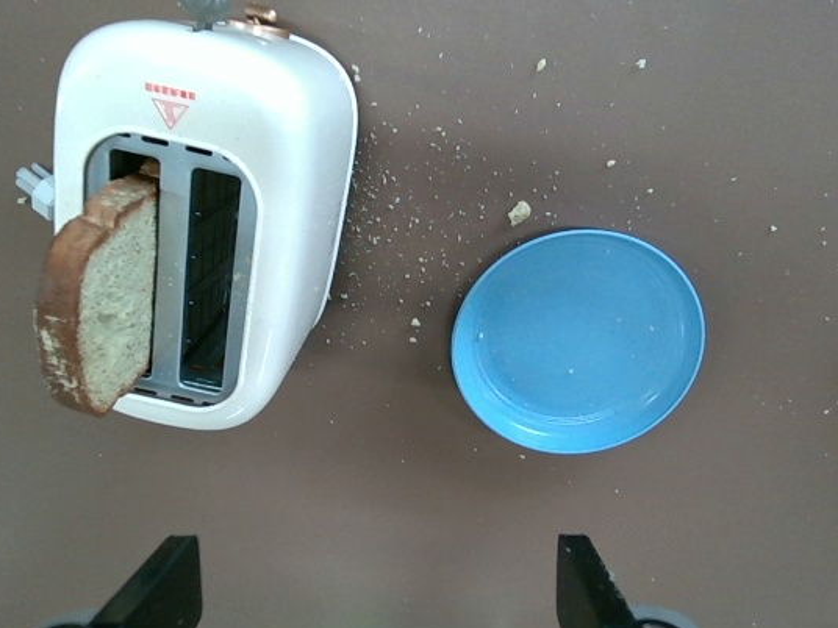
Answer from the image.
> Suppose the right side of the image were blacked out. Would the toaster be hidden?
no
> Could the gripper sweep through the whole right half of the photo and hit the blue plate at column 579, row 336?
yes
> To push the toaster off the nearer of the photo's left and right edges, which side of it do I poke, left or right?
right
